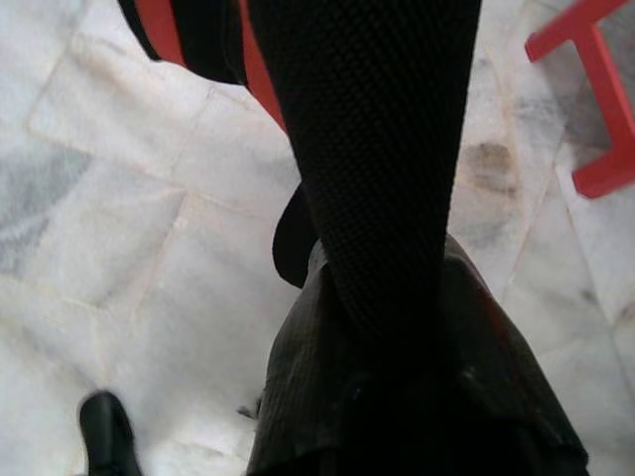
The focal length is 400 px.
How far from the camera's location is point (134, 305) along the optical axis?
67.4cm

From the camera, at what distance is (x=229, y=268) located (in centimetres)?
69.3

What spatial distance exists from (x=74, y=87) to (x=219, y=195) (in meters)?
0.33

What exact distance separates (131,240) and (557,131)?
835mm

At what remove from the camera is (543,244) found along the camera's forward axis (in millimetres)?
764

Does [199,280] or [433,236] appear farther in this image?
[199,280]

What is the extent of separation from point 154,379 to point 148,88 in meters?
0.51

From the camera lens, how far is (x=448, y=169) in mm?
56

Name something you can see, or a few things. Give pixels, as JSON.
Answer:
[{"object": "black mesh cloth", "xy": [372, 149]}]

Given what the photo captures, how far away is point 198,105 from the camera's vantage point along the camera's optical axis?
72.7 cm

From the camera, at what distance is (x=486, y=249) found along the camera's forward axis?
0.75 m

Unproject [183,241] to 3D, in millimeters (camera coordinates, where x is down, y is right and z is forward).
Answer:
(12, -237, 694)

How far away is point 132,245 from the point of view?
2.258ft

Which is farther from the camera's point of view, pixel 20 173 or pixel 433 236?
pixel 20 173

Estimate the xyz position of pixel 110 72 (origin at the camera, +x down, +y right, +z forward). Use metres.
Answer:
(-0.296, -0.381, 0.724)

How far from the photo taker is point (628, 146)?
0.68m

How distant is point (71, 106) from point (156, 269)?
336 mm
